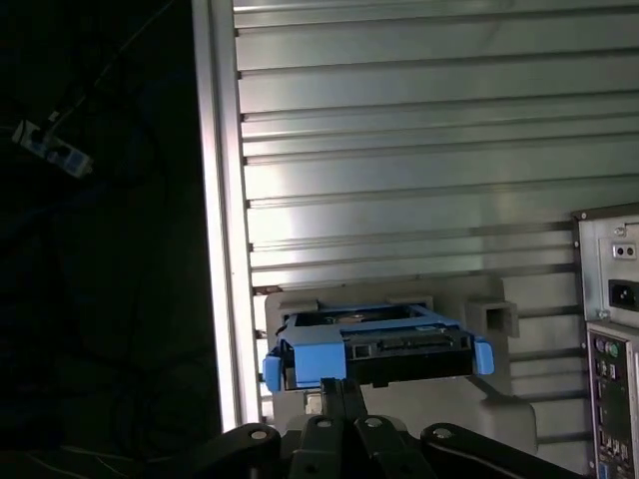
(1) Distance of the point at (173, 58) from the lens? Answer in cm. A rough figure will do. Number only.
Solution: 120
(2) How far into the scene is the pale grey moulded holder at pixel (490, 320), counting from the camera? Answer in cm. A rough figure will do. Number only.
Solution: 35
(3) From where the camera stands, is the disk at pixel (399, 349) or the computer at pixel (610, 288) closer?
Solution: disk
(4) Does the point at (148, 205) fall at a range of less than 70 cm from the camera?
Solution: No
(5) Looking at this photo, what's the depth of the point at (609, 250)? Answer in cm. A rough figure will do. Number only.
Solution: 34
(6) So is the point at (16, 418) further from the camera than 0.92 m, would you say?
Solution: Yes
